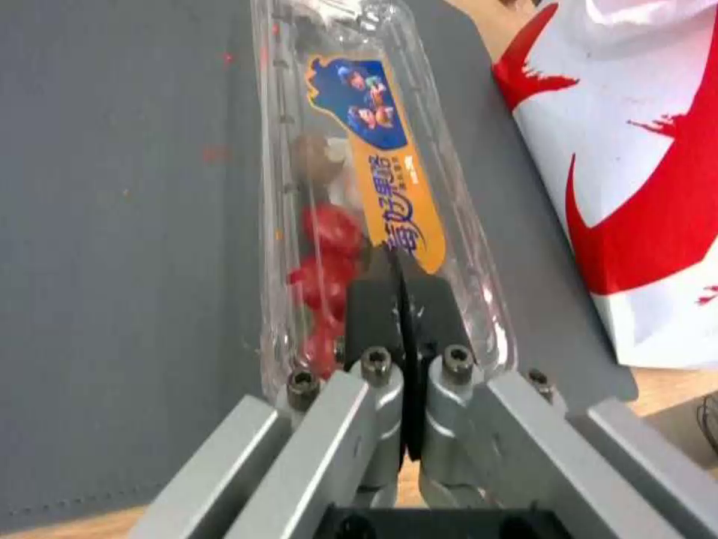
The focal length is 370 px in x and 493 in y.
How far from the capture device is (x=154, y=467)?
0.409 ft

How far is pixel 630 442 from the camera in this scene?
7.2 cm

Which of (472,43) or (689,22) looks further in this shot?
(472,43)

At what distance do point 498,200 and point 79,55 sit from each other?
29.6 centimetres

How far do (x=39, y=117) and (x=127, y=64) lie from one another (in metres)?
0.05

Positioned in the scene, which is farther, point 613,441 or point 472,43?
point 472,43

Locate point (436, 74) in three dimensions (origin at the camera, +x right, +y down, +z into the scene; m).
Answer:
(0.076, -0.144, 0.361)

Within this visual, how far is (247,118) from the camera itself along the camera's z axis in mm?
211

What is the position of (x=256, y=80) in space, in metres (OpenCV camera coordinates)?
(-0.064, -0.089, 0.228)

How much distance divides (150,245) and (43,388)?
5.4 centimetres

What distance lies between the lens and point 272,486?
6.4 cm

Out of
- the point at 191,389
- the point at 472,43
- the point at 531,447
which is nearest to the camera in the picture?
the point at 531,447

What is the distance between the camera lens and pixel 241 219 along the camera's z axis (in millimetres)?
182

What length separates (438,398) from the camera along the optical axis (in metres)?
0.09

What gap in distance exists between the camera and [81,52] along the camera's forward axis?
0.573ft

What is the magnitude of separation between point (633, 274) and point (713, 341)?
3.05 inches

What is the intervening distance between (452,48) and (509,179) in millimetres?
144

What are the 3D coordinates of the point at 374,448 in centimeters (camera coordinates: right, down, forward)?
(0.4, 3.3, 8.9)

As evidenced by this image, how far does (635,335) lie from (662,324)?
1.8 cm

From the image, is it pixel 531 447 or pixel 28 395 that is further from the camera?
pixel 28 395

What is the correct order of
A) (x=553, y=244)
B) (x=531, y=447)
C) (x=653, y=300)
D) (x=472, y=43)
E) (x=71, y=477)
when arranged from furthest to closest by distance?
1. (x=472, y=43)
2. (x=553, y=244)
3. (x=653, y=300)
4. (x=71, y=477)
5. (x=531, y=447)

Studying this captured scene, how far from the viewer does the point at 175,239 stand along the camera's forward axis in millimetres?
161

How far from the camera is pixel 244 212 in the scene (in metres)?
0.18
